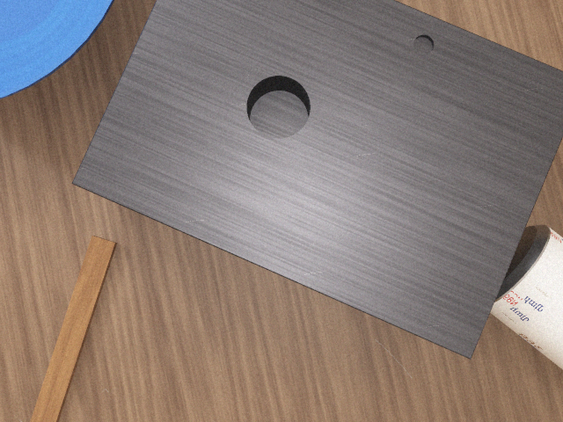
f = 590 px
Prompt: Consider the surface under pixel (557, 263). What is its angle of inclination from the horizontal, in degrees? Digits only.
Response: 20

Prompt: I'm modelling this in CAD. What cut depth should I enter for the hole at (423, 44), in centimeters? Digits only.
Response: 0.3

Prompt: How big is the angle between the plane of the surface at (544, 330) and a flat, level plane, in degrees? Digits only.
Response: 48

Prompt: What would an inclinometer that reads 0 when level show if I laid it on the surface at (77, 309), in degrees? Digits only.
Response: 0

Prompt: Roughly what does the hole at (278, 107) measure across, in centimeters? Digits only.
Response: 3.0

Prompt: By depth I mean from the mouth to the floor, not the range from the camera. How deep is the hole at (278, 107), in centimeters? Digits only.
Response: 2.6

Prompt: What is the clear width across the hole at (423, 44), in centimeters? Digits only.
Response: 0.9

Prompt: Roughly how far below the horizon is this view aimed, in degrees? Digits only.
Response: 86

